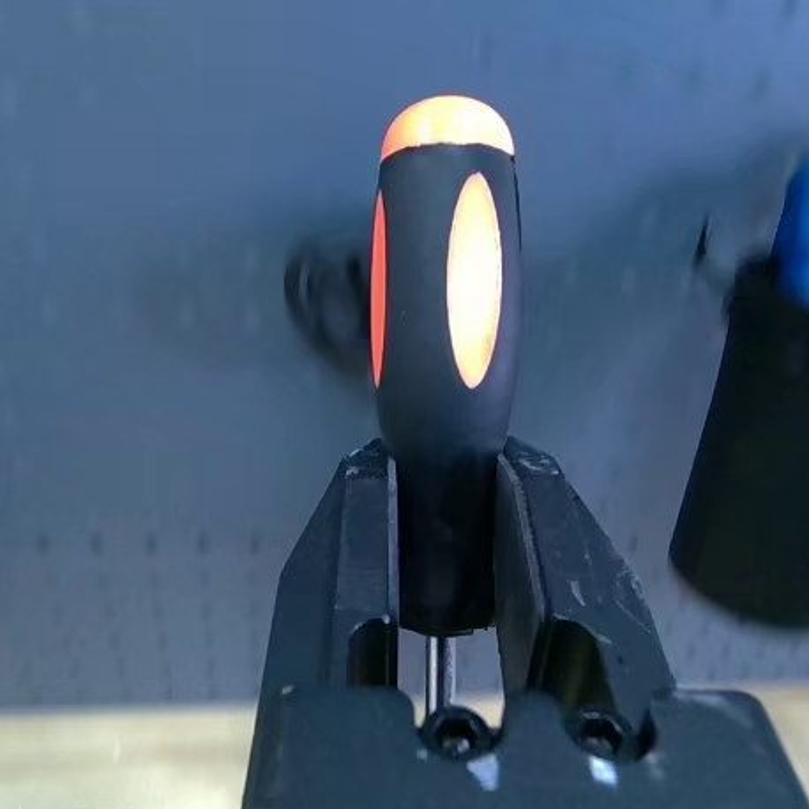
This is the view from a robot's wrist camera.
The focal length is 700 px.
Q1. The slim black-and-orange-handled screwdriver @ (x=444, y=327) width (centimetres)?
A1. 2.4

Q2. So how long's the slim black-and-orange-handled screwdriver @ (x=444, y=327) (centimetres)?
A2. 9.0

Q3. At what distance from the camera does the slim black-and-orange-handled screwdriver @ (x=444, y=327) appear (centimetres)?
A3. 11.2

